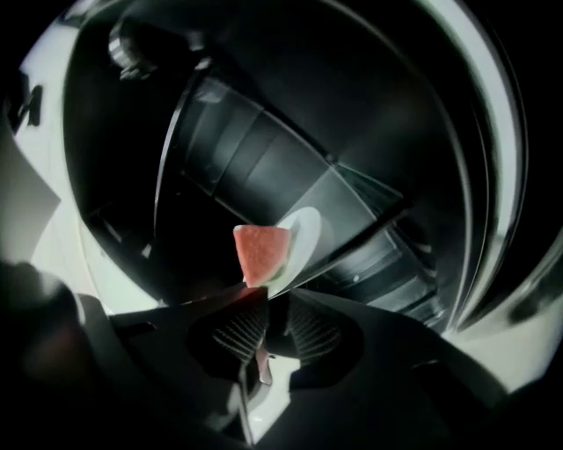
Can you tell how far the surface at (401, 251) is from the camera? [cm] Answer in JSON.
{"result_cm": 38.3}

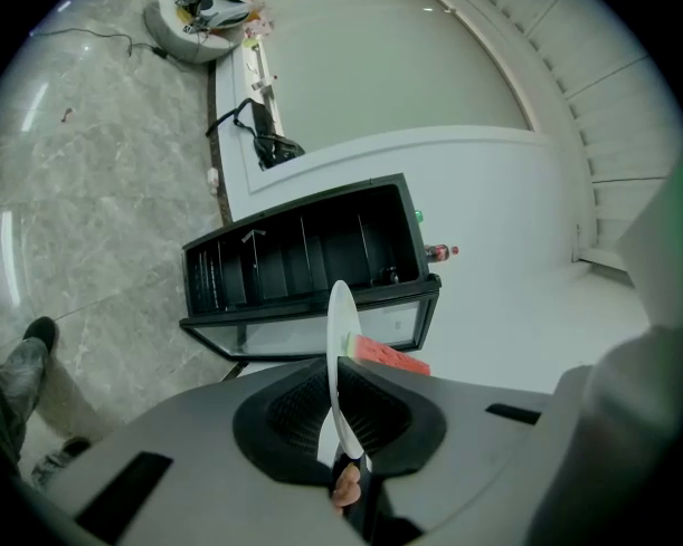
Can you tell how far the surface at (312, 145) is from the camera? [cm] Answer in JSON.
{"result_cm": 94.7}

